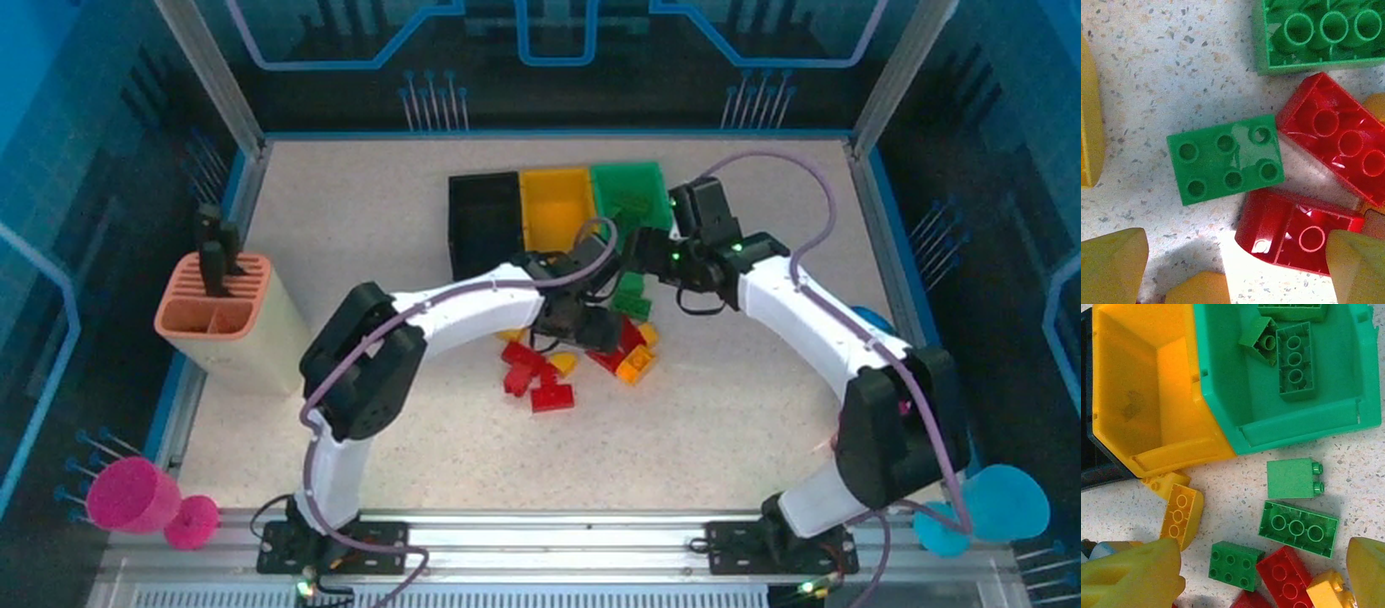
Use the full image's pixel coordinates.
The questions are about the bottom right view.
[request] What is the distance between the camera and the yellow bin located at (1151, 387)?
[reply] 11.7 inches
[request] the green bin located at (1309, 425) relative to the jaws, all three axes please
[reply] right 1.5 inches, up 0.4 inches, forward 4.6 inches
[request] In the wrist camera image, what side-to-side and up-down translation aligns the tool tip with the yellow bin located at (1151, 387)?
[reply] left 5.2 inches, up 0.7 inches
